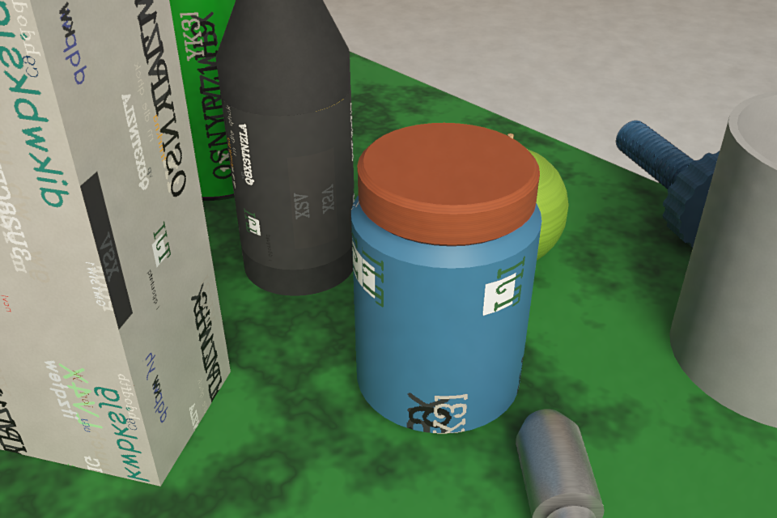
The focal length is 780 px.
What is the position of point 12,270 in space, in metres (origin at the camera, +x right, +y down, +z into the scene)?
(-0.109, 0.003, 0.226)

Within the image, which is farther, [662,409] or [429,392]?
[662,409]

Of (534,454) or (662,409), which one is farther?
(662,409)

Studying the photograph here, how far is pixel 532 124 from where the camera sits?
2209mm

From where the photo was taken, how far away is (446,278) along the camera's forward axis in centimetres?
24.2

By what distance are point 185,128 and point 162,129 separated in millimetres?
15

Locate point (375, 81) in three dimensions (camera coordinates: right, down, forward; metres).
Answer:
(-0.010, -0.128, 0.560)

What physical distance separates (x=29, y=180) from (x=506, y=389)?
17.3 cm

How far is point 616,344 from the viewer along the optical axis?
1.086 ft

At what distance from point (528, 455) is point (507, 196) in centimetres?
8.9

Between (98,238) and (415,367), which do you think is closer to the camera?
(98,238)

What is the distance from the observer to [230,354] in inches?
12.85

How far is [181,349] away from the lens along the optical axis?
0.27 meters

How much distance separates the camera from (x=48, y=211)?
208 millimetres

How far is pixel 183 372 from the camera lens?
10.81 inches

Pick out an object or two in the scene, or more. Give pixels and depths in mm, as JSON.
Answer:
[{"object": "jar", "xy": [443, 273], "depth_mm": 241}]

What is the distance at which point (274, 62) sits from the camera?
0.970ft

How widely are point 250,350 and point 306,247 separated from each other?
5.1cm
